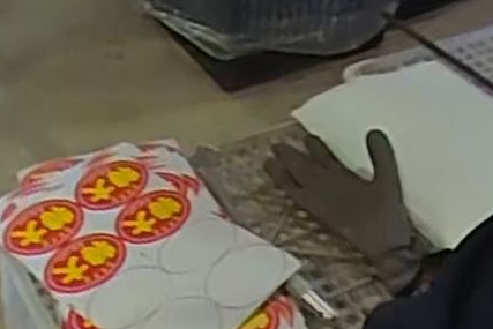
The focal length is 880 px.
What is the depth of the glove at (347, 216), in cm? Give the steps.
Opposite edges: (277, 143), (420, 277)
Real size: about 20.4 cm
Size in the image = sqrt((420 - 277)^2 + (277 - 143)^2) = 196 px
Depth = focal length * real size / size in the image = 880 * 20.4 / 196 = 91.6 cm
